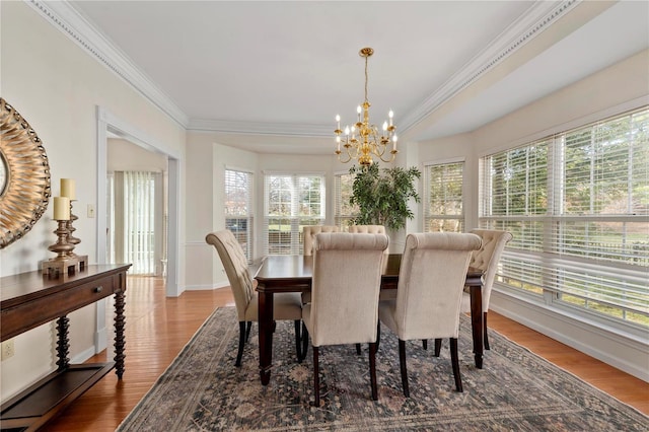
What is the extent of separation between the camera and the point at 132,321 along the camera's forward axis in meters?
3.29

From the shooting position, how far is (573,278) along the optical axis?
108 inches

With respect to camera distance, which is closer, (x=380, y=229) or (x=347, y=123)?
(x=380, y=229)

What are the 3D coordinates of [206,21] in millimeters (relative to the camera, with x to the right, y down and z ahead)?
(-929, -1527, 2328)

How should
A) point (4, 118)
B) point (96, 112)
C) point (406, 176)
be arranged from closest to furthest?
1. point (4, 118)
2. point (96, 112)
3. point (406, 176)

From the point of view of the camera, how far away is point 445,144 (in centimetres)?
454

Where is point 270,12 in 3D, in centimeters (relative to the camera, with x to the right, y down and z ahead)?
(-41, -152, 222)

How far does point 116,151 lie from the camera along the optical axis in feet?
18.3

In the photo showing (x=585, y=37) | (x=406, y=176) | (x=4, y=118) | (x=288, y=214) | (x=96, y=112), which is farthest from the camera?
(x=288, y=214)

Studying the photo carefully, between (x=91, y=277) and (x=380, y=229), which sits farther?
(x=380, y=229)

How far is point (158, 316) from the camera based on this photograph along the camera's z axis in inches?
136

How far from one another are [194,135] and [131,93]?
159cm

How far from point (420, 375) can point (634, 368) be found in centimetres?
161

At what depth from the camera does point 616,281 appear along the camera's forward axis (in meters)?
2.41

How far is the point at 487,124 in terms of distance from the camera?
392 centimetres

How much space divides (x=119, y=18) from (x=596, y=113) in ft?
13.1

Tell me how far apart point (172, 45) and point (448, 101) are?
2968 millimetres

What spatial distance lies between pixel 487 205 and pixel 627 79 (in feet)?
6.34

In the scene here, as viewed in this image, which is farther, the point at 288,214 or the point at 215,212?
the point at 288,214

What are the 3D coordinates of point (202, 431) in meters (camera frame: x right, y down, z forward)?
(-0.67, 1.19, 1.63)

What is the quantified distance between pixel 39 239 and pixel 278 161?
3.97m

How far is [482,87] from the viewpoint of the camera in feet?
9.61

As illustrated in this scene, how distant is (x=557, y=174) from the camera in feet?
9.84
